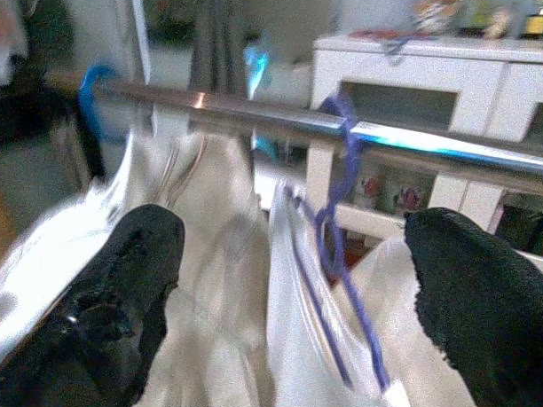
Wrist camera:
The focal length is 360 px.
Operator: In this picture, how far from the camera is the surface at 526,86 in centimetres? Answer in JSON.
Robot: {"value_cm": 61.8}
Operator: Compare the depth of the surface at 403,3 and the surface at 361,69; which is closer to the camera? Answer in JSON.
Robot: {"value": "surface at 361,69"}
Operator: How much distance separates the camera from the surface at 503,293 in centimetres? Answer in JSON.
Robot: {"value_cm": 6.7}
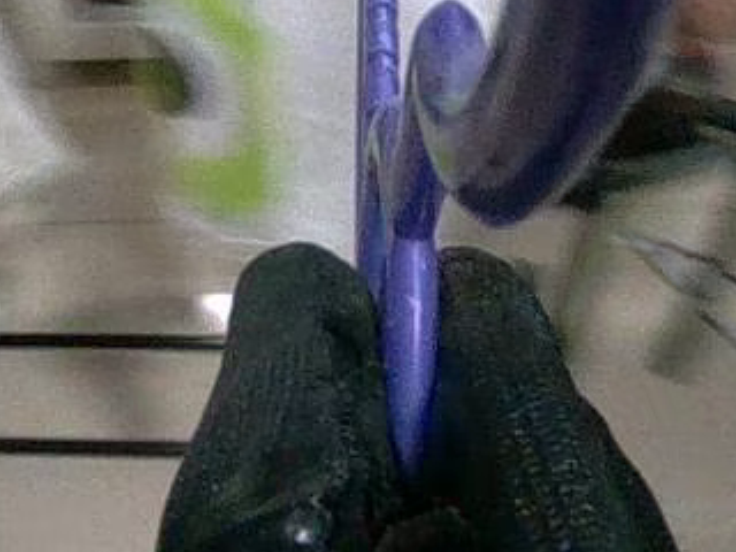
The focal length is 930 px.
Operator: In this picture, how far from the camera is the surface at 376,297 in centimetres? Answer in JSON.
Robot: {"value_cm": 8.6}
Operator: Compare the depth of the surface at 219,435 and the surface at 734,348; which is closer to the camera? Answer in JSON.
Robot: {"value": "surface at 219,435"}
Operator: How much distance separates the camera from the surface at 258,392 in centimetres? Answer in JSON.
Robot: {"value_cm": 6.6}
